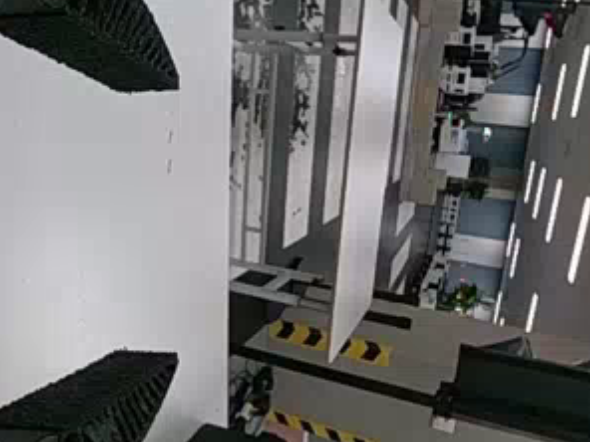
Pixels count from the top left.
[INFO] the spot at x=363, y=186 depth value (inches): 59.0
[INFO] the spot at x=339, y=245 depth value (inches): 53.7
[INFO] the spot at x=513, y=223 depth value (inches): 431.4
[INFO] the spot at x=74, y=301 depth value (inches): 18.4
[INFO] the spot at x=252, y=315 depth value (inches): 101.2
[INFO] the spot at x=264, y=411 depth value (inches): 110.4
